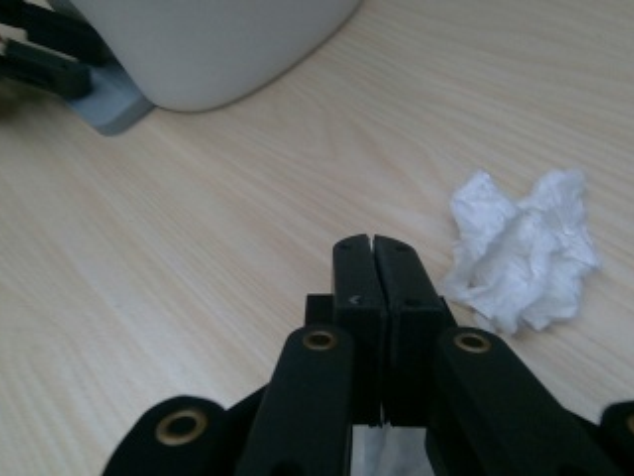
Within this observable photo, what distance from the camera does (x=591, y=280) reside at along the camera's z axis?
17.0 centimetres

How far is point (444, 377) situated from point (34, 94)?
1.067ft

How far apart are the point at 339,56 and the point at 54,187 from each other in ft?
0.593

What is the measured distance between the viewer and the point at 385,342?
0.081m

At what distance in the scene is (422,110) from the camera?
0.750ft

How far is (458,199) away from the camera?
157mm

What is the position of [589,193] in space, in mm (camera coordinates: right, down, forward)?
(122, -20, 189)

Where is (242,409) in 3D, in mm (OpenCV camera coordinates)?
(-11, 26, 65)

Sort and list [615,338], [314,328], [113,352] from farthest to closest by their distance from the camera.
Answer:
[113,352]
[615,338]
[314,328]

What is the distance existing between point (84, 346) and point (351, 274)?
0.153 m

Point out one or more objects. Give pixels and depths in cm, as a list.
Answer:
- pedal [109,106]: 25.1 cm
- crumpled white tissue [524,254]: 16.1 cm

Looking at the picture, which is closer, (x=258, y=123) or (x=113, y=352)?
(x=113, y=352)

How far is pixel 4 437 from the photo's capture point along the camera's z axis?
0.176m

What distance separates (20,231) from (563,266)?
0.854 feet

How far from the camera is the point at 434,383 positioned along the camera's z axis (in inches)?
2.92

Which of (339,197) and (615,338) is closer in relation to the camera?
(615,338)

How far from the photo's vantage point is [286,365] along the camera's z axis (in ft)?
0.220

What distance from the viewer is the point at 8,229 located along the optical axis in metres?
0.232
